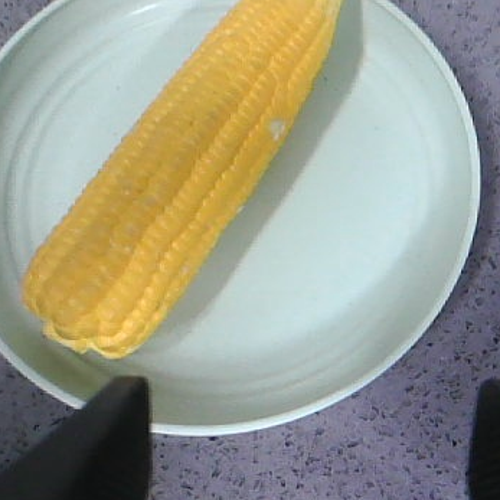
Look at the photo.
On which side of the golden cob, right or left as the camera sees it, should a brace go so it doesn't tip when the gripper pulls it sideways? right
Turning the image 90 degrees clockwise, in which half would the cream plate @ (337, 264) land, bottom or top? bottom
